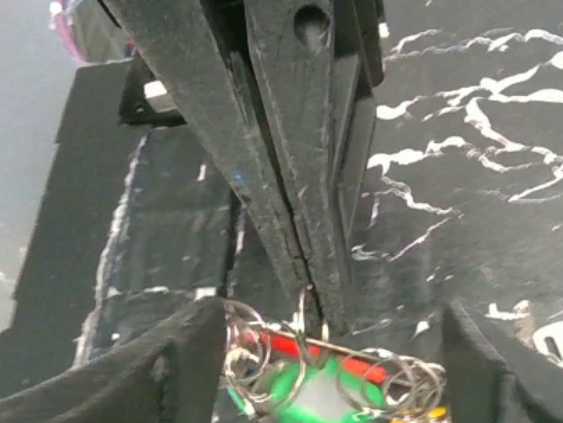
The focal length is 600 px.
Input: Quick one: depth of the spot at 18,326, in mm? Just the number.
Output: 339
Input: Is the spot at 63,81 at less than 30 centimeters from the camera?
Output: No.
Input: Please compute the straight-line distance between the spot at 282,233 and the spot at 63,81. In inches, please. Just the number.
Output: 13.1
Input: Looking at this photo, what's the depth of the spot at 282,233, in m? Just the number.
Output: 0.151
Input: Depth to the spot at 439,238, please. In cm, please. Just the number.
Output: 29.4
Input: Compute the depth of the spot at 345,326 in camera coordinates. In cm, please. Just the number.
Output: 16.0
